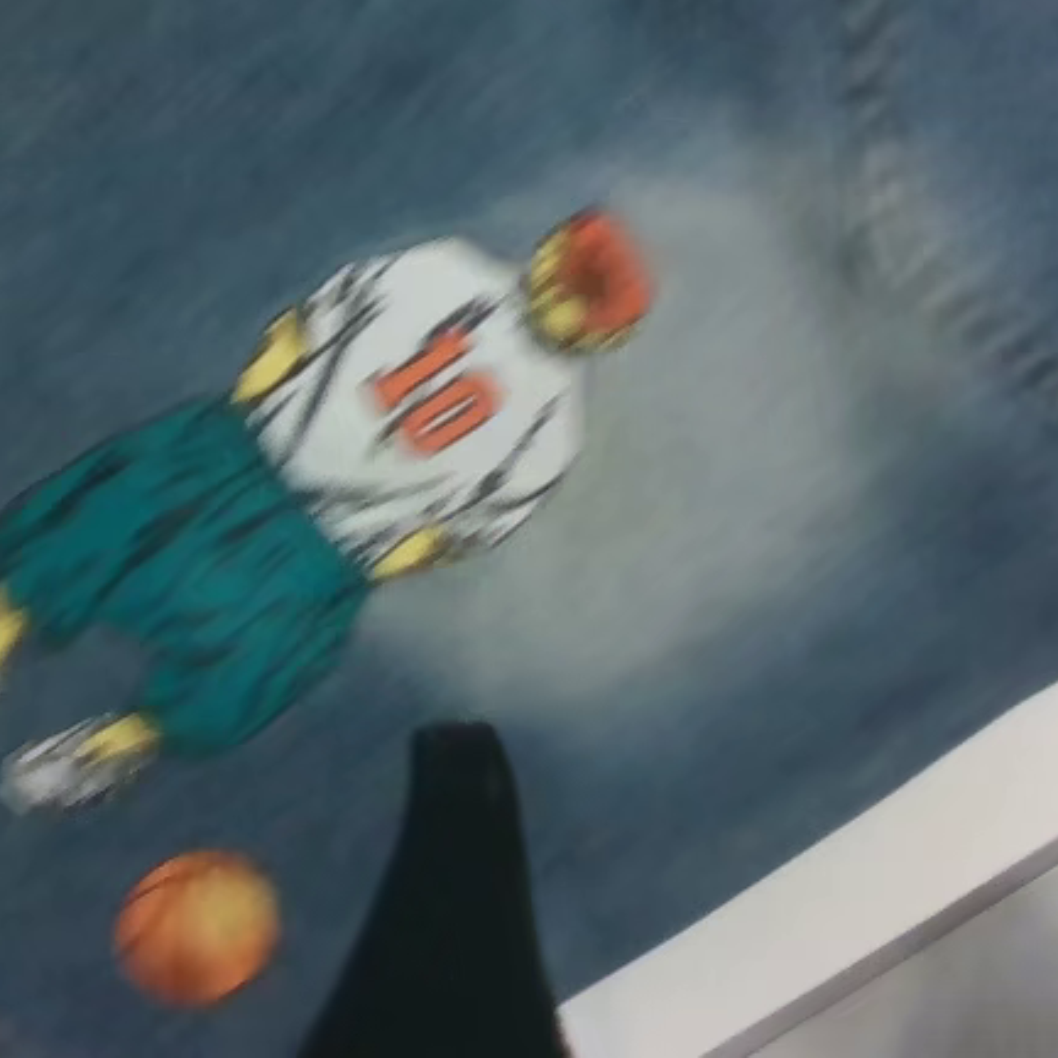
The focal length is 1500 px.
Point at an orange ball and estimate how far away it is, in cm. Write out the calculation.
Location: (197, 924)
Edges: (129, 974), (267, 882)
Size in pixels = √((267 - 129)² + (974 - 882)²) = 166 px
Physical size ≈ 3.1 cm
Depth = focal length × physical size / size in pixels = 1500 × 3.1 / 166 = 28.0 cm
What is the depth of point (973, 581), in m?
0.28
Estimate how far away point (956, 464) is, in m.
0.28
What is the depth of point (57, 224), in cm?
26.2
